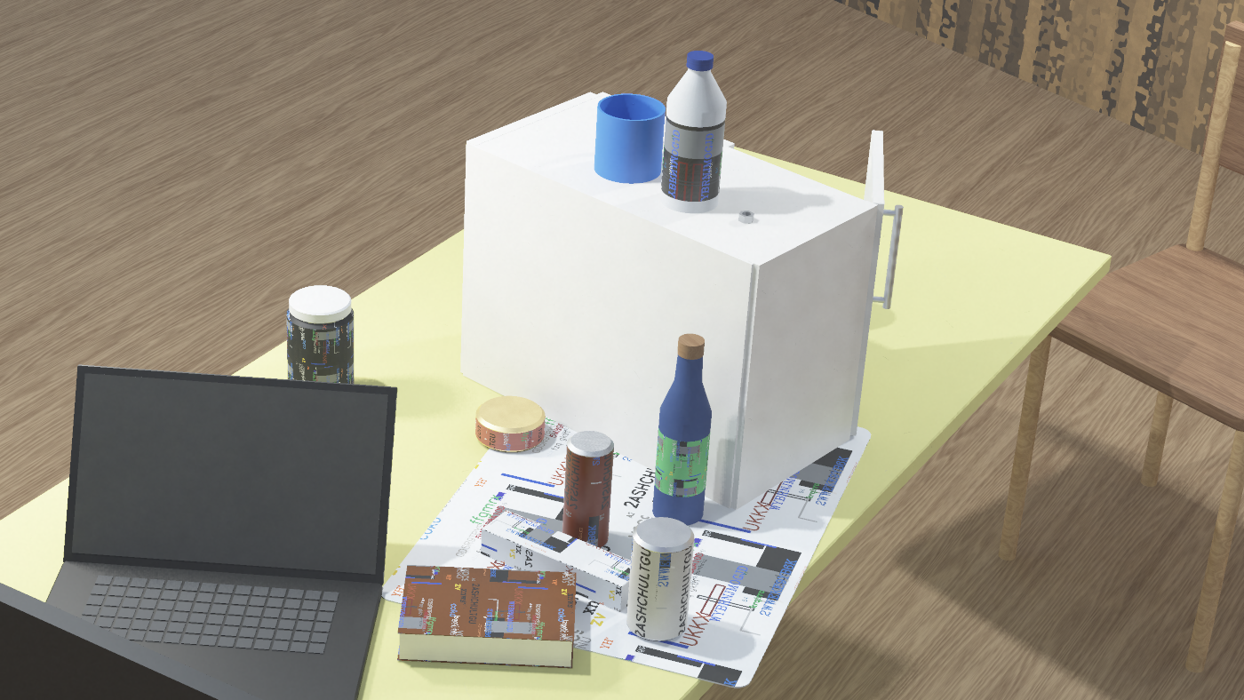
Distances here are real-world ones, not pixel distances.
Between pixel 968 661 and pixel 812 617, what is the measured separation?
254 millimetres

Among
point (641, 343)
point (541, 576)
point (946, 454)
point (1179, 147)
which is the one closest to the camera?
point (541, 576)

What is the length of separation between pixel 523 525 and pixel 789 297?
0.399 meters

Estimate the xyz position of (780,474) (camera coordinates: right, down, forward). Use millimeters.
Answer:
(190, 150, 2811)

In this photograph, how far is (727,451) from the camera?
273.0 cm

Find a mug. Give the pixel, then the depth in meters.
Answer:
[629, 138], 2.742 meters

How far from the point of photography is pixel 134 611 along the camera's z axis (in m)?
2.495

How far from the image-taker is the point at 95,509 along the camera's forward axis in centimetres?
257.1

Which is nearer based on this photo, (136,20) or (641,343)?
(641,343)

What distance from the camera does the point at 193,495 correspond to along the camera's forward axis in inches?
101.20

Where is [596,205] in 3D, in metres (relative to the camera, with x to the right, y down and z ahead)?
(-0.030, -0.169, 2.734)

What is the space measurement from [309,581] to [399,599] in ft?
0.328

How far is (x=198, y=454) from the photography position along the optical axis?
2.571 m

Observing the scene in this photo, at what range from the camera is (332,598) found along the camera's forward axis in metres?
2.536

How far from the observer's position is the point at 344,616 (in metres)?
2.511

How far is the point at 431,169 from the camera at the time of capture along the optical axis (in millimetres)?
5054

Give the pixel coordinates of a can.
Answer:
(660, 578)

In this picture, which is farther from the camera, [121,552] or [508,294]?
[508,294]

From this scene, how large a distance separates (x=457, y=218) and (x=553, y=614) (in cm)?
243.3
